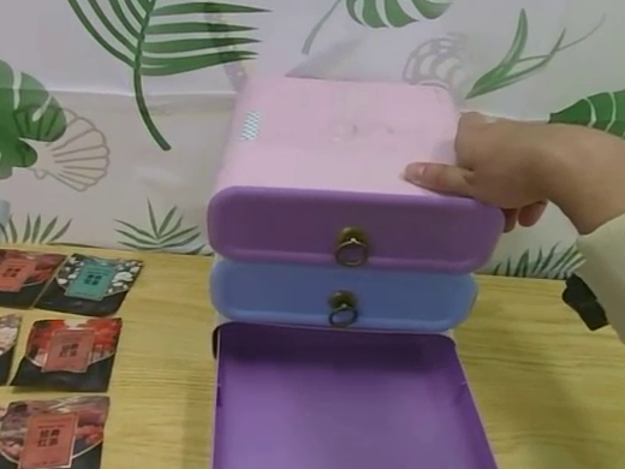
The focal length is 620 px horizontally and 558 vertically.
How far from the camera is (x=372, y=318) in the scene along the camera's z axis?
0.49 m

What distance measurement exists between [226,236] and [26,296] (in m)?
0.28

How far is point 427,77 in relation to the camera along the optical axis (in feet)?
1.82

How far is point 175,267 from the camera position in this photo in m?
0.65

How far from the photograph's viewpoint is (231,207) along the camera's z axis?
418 millimetres

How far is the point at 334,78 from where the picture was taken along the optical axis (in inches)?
21.76

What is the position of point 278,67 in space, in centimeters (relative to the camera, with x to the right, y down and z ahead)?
(-3.1, -16.5, 54.8)

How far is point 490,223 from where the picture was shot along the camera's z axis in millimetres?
419

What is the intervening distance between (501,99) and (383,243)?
0.744ft

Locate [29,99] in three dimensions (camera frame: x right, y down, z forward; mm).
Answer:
(-256, -135, 549)

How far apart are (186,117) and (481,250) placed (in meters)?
0.30

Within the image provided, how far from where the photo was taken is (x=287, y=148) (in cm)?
45.5

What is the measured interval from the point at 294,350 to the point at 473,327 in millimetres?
195

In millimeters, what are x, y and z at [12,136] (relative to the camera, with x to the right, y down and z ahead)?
(-282, -103, 572)

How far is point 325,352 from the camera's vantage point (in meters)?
0.55

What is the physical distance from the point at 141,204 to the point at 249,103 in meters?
0.20

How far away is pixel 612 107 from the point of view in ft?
1.89
